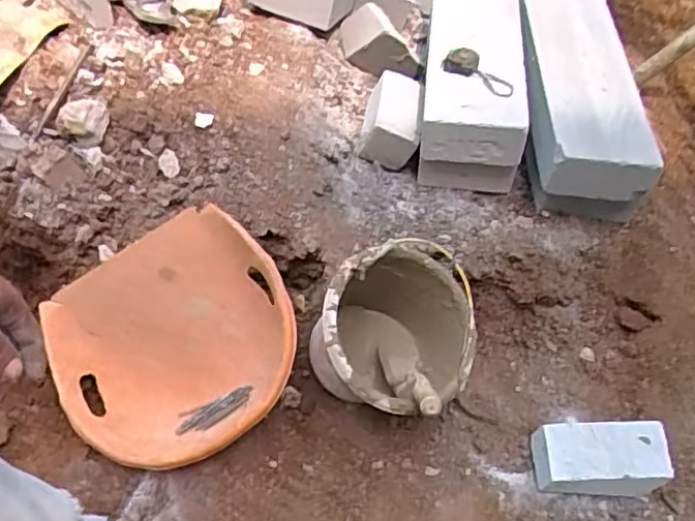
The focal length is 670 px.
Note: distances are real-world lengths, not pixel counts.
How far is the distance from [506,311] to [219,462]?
65.5 centimetres

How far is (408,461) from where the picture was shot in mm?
1259

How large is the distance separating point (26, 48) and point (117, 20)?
0.658 ft

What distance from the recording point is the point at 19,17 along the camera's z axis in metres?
1.50

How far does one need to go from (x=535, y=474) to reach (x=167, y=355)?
737 mm

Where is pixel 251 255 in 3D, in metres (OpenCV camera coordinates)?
(-0.182, -0.009, 1.274)

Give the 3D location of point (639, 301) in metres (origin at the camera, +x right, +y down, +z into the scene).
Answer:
(0.622, 0.087, 1.421)

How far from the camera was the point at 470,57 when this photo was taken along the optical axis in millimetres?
1416

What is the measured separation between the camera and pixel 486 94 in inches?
54.42

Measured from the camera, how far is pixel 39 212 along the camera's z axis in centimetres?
128.0

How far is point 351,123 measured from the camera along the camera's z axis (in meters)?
1.53

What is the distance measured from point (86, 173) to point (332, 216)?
1.600 feet

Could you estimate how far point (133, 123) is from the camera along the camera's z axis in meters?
1.33

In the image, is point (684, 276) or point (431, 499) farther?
point (684, 276)

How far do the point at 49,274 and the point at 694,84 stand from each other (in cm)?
217.4

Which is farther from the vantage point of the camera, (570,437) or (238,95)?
(238,95)

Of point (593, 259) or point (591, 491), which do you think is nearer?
point (591, 491)

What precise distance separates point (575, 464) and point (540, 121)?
646mm

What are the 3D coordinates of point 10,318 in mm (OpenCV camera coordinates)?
(-282, 49, 560)

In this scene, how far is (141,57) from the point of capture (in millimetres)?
1424

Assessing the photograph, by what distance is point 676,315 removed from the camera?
141.3 centimetres
